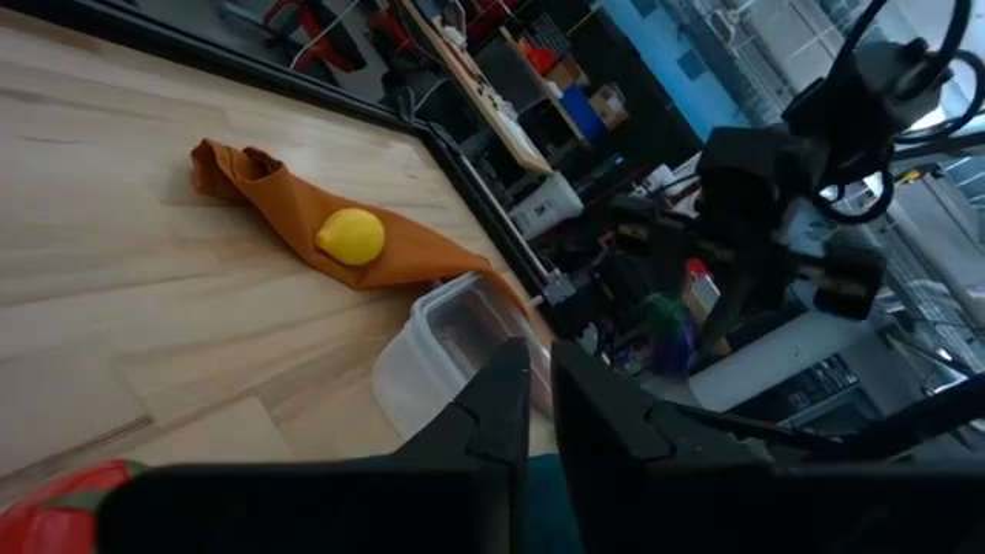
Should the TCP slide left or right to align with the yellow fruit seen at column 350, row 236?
Left.
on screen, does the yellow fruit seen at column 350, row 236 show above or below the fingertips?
In the 2D image, the yellow fruit seen at column 350, row 236 is above the fingertips.
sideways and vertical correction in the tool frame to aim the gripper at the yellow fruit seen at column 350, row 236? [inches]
In the end effector's frame, pointing the fingers straight at the yellow fruit seen at column 350, row 236 calls for a shift of 4.7 inches to the left and 1.5 inches down.
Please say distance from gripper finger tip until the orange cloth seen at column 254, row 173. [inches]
About 11.0 inches from the orange cloth seen at column 254, row 173.
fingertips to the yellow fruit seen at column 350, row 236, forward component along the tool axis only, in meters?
About 0.260 meters.
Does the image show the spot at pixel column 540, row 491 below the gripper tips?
Yes.
